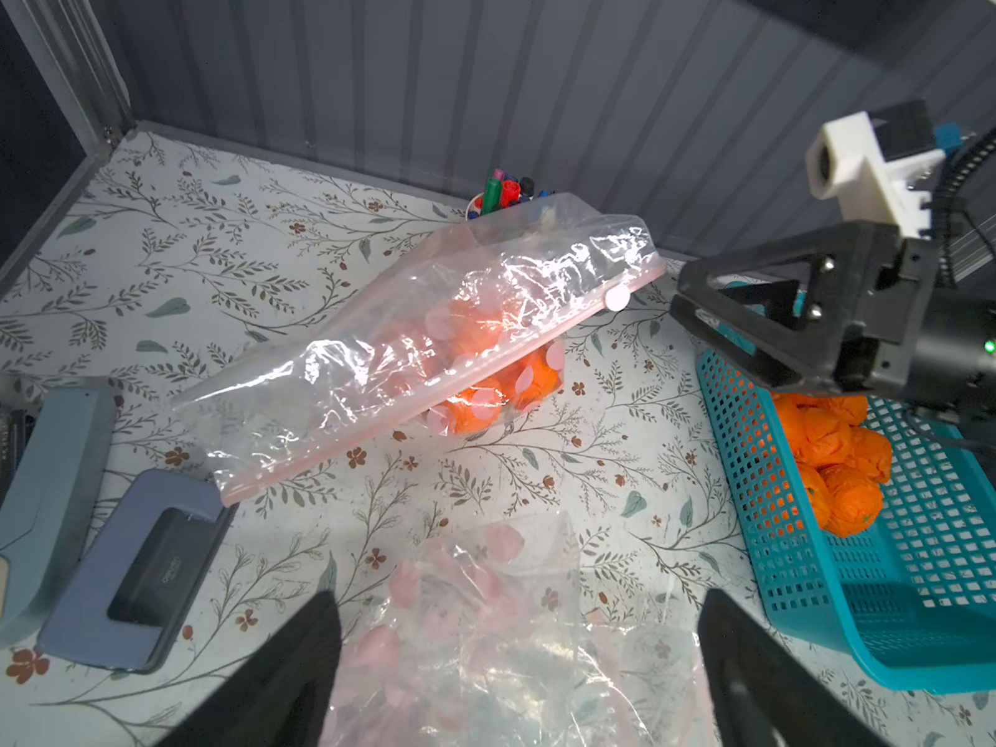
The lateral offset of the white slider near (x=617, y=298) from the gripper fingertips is 5.4 cm right.
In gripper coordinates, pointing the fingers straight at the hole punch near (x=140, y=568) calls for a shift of 24.0 cm left and 13.6 cm down.
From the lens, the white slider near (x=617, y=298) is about 22.8 cm away.
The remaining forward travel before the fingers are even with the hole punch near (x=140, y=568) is 12.3 cm.
